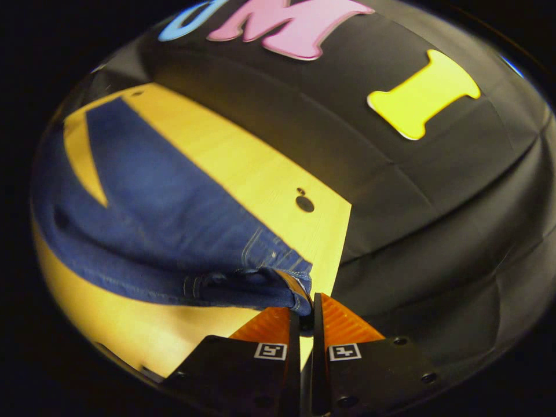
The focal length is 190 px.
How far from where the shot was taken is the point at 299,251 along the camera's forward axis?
1.397 feet

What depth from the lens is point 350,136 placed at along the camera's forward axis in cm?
39.2

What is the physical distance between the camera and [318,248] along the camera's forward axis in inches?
18.24

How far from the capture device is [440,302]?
355 mm

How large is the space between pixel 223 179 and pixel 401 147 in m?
0.449

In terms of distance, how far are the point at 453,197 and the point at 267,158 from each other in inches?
24.23

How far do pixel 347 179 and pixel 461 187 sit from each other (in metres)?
0.371

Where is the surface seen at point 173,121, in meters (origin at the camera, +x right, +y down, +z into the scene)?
(-0.341, -0.309, 0.458)

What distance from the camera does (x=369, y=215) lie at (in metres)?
0.577

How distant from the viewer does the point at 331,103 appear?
1.124 ft

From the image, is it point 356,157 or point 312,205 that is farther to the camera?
point 312,205

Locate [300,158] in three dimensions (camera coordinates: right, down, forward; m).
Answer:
(0.060, -0.161, 0.503)

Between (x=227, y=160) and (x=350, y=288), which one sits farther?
(x=350, y=288)

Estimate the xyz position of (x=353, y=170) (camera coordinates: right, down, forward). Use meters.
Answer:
(0.204, -0.120, 0.467)

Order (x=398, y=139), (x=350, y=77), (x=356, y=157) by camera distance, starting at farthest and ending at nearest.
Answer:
(x=356, y=157), (x=398, y=139), (x=350, y=77)

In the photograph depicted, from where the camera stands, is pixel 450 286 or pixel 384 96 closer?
pixel 384 96

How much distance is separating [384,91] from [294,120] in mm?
232

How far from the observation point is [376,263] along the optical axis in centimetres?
67.7

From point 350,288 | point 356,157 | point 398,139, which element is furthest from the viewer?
point 350,288

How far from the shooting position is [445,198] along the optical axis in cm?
39.6

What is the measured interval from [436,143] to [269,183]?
46.7cm

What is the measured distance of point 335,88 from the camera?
310 mm

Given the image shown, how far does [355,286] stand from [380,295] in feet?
0.470
